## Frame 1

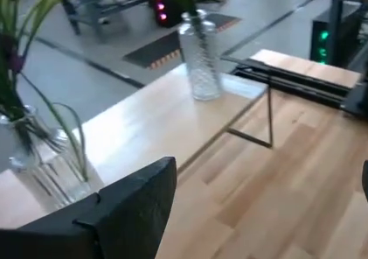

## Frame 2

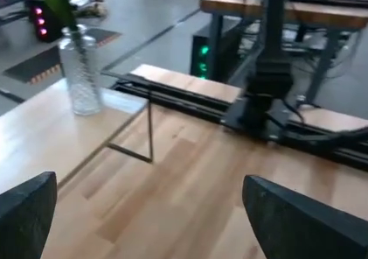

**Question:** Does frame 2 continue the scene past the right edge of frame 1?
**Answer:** yes

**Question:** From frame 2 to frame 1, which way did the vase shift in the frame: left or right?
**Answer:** right

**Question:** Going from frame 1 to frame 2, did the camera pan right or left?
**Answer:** right

